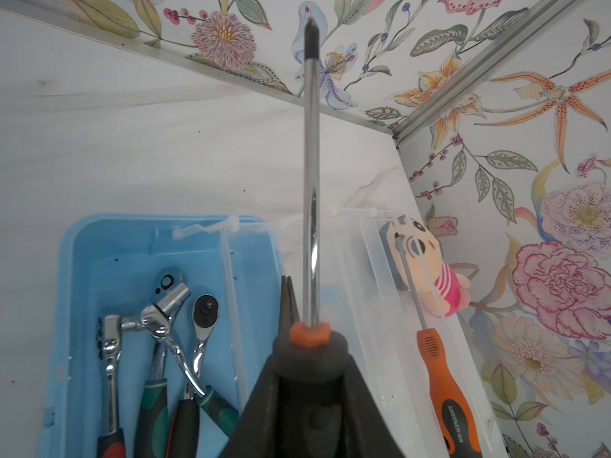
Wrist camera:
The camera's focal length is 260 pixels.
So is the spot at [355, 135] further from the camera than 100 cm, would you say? No.
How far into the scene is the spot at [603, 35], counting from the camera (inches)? Seen from the camera, the spot at [603, 35] lies at a depth of 15.4 in.
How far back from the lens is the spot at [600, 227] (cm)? The range from the camera to the spot at [600, 227] is 40.0 cm.
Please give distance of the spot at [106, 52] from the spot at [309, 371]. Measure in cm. The distance separating the spot at [106, 52] and the spot at [309, 371] is roughly 41.2 cm.
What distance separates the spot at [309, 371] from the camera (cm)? The spot at [309, 371] sits 7.6 cm from the camera.
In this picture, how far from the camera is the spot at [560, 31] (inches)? In this image, the depth of the spot at [560, 31] is roughly 17.0 in.
